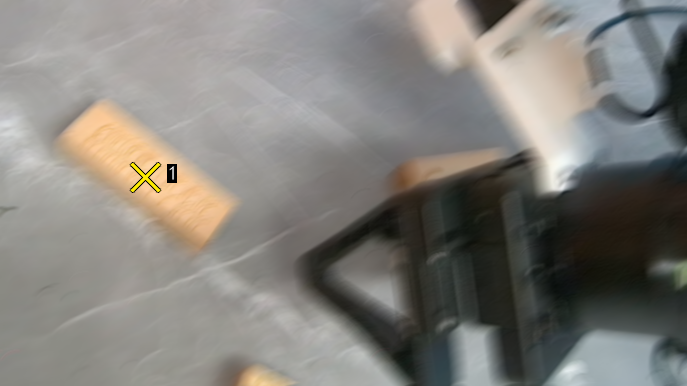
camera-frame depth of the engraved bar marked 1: 9in
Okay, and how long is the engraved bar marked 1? 3in
